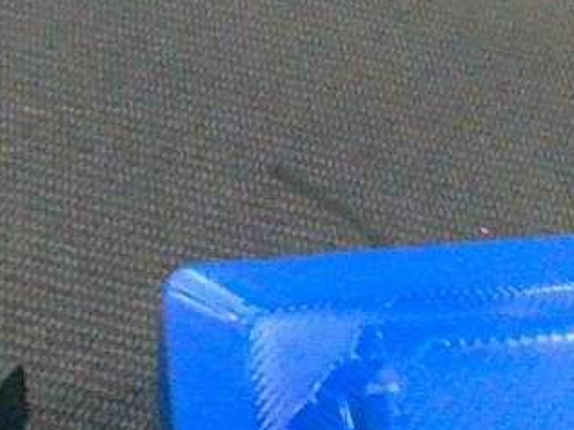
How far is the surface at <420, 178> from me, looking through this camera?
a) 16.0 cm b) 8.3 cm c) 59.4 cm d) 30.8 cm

a

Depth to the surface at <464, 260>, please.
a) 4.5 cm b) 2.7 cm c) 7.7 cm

c

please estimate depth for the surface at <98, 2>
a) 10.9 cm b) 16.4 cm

b

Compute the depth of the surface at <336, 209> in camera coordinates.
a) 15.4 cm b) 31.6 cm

a

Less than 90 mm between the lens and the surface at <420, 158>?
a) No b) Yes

a

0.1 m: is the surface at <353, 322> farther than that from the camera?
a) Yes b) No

b

